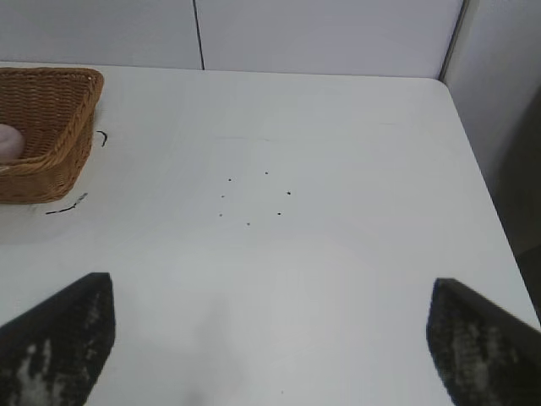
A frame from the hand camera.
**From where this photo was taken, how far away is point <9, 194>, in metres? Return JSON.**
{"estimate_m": 0.478}

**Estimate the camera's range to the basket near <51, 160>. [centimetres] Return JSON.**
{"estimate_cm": 45.1}

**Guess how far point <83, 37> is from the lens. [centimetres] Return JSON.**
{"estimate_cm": 71.1}

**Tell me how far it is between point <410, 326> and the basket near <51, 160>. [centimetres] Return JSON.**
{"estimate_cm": 38.9}

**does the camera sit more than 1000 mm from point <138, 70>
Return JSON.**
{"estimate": false}

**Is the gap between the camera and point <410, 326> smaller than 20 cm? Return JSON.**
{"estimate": false}

